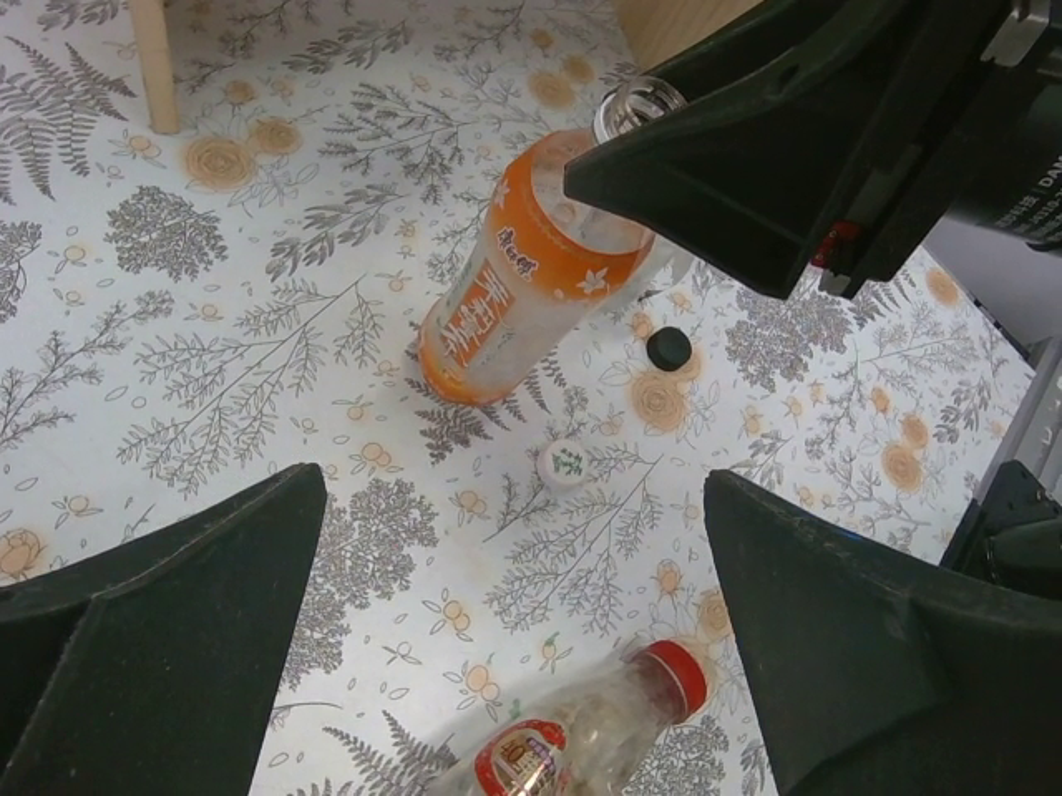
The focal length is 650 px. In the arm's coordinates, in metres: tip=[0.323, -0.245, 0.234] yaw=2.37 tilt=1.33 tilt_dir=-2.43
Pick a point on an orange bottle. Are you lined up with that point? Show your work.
Orange bottle: pixel (551, 256)
Spot straight below the gripper: (363, 603)
Error right in the picture ≈ 0.033 m
Error up in the picture ≈ 0.108 m
Picture right, in the arm's axes = (cos(yaw), sin(yaw)) = (cos(2.37), sin(2.37)) = (-0.717, 0.697)
Picture up, in the arm's axes = (-sin(yaw), cos(yaw)) = (-0.697, -0.717)
Move = error right × picture right + error up × picture up = 0.033 × (-0.717, 0.697) + 0.108 × (-0.697, -0.717) = (-0.099, -0.054) m
New position = tip + move = (0.323, -0.245) + (-0.099, -0.054) = (0.224, -0.299) m
Length of the move = √((-0.099)² + (-0.054)²) = 0.113 m
Lined up (within 0.02 m)? 0.113 ≥ 0.02, so no
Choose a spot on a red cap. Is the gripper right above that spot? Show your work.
Red cap: pixel (676, 659)
Spot straight below the gripper: (363, 603)
Error right in the picture ≈ 0.159 m
Error up in the picture ≈ -0.023 m
Picture right, in the arm's axes = (cos(yaw), sin(yaw)) = (cos(2.37), sin(2.37)) = (-0.717, 0.697)
Picture up, in the arm's axes = (-sin(yaw), cos(yaw)) = (-0.697, -0.717)
Move = error right × picture right + error up × picture up = 0.159 × (-0.717, 0.697) + (-0.023) × (-0.697, -0.717) = (-0.098, 0.127) m
New position = tip + move = (0.323, -0.245) + (-0.098, 0.127) = (0.225, -0.118) m
Length of the move = √((-0.098)² + 0.127²) = 0.160 m
Lined up (within 0.02 m)? 0.160 ≥ 0.02, so no
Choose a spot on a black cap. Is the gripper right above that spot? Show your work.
Black cap: pixel (669, 349)
Spot straight below the gripper: (363, 603)
Error right in the picture ≈ 0.187 m
Error up in the picture ≈ 0.178 m
Picture right, in the arm's axes = (cos(yaw), sin(yaw)) = (cos(2.37), sin(2.37)) = (-0.717, 0.697)
Picture up, in the arm's axes = (-sin(yaw), cos(yaw)) = (-0.697, -0.717)
Move = error right × picture right + error up × picture up = 0.187 × (-0.717, 0.697) + 0.178 × (-0.697, -0.717) = (-0.258, 0.003) m
New position = tip + move = (0.323, -0.245) + (-0.258, 0.003) = (0.065, -0.242) m
Length of the move = √((-0.258)² + 0.003²) = 0.258 m
Lined up (within 0.02 m)? 0.258 ≥ 0.02, so no
